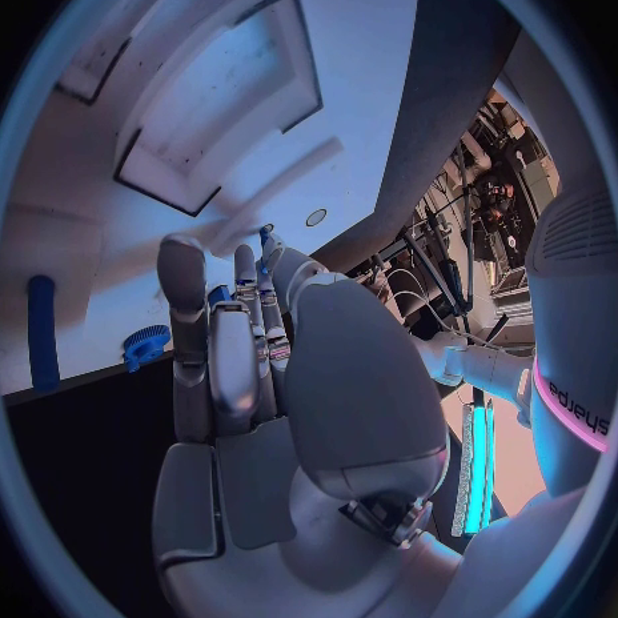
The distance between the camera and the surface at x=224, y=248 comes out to 12.9 cm.
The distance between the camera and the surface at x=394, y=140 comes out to 11.8 cm.
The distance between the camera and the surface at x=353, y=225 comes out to 24.9 cm.
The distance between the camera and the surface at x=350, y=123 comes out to 8.4 cm.
